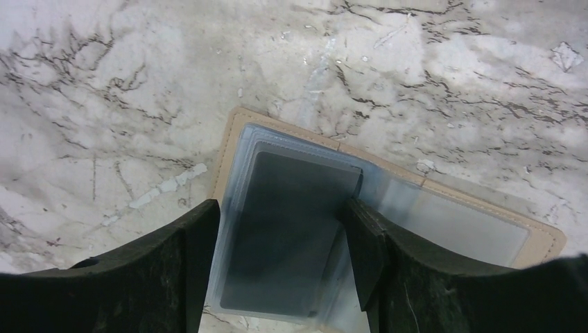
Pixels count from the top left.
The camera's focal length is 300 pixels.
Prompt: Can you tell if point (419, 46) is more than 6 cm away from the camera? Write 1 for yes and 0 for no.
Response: 1

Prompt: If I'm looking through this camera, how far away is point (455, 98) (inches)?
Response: 5.2 in.

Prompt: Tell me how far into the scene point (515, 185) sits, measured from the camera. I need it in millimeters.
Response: 135 mm.

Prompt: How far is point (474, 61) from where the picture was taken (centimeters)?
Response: 12.8 cm.

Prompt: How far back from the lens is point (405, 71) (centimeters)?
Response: 13.6 cm.

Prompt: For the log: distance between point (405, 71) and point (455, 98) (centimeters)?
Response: 2.5 cm.

